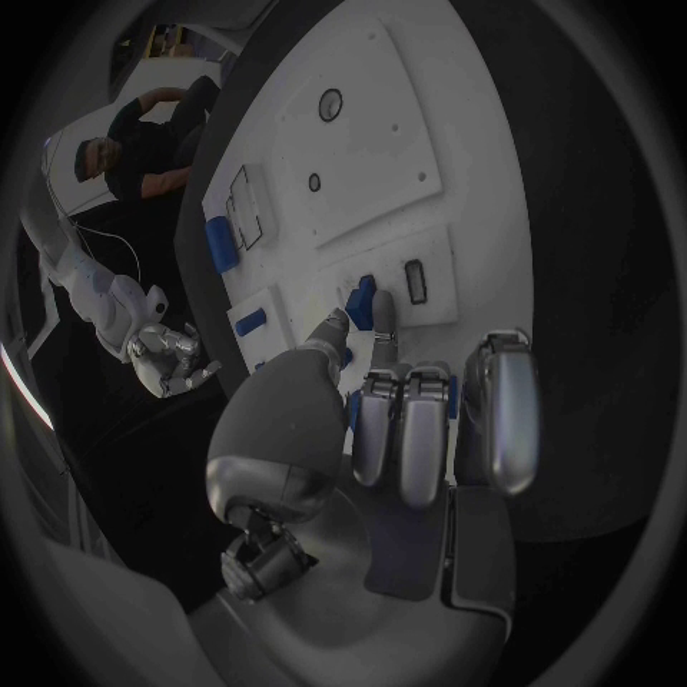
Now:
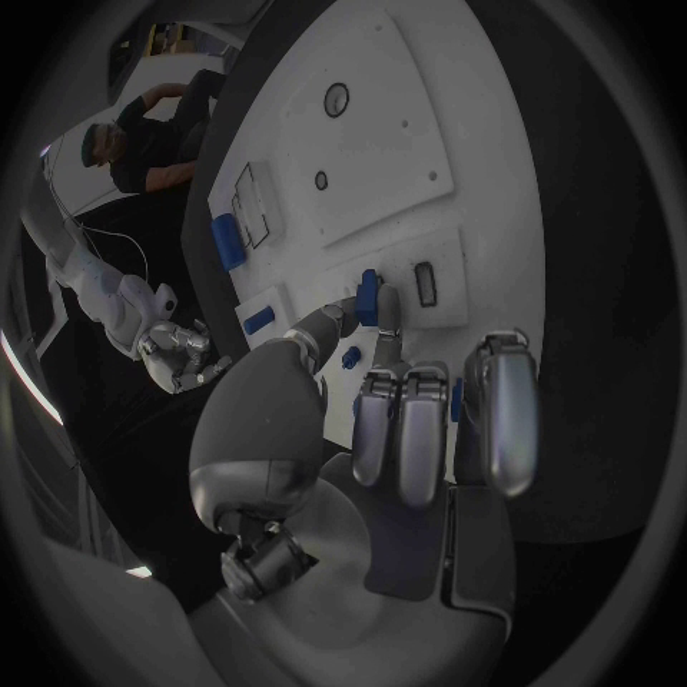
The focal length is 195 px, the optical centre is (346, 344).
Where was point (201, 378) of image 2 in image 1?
[189, 383]
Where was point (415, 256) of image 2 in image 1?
[406, 255]
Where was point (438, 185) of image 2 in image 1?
[427, 185]
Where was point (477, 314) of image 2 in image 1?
[466, 310]
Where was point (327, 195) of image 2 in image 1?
[320, 196]
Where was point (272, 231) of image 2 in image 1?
[265, 232]
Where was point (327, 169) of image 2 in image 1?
[320, 171]
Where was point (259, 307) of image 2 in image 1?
[251, 309]
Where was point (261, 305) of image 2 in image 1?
[253, 307]
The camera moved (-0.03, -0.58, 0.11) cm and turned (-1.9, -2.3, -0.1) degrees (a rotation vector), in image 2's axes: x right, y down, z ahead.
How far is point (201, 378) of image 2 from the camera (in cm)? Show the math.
Match in image 1: (189, 383)
Lens distortion: too large to triangulate
Depth ≈ 23.5 cm
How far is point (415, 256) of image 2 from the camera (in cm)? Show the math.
Match in image 1: (406, 255)
Lens distortion: too large to triangulate
Depth ≈ 11.4 cm
